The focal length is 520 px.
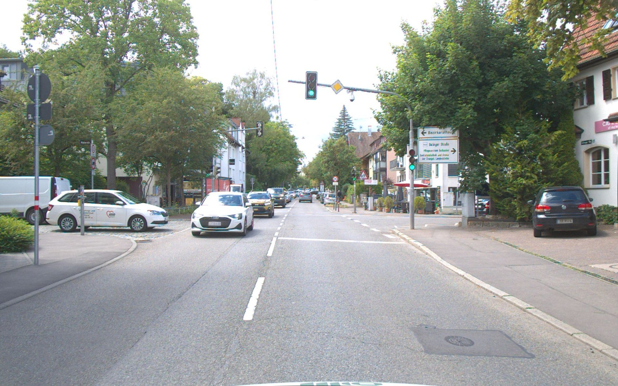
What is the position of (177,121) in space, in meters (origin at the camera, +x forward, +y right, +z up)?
(28.39, -7.48, 3.54)

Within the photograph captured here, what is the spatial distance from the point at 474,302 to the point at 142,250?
8954 millimetres

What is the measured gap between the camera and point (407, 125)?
22.0m

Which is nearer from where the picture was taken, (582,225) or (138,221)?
(582,225)

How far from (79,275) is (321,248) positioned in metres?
6.63

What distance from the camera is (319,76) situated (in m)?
20.5

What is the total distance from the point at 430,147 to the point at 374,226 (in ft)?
16.3

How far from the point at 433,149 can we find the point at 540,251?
8.17 m

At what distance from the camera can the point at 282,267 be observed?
10571 mm

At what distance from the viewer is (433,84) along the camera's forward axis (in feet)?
68.7

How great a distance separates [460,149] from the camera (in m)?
21.4

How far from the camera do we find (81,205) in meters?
16.9

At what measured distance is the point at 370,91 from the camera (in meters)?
20.9

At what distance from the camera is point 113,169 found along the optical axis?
3654cm

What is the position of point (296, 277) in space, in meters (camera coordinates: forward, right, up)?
(9.44, -0.31, -1.52)

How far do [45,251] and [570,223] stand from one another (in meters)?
14.4

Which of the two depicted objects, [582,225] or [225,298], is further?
[582,225]

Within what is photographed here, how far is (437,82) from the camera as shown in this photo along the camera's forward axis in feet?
65.0

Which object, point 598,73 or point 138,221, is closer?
point 138,221

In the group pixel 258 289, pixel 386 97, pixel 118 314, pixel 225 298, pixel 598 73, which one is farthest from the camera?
pixel 386 97

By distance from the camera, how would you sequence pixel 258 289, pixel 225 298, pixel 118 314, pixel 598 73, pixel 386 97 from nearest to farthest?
pixel 118 314 < pixel 225 298 < pixel 258 289 < pixel 598 73 < pixel 386 97

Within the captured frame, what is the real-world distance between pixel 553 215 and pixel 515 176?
4.13 m

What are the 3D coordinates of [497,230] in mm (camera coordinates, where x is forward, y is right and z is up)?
(18954, 6674, -1400)
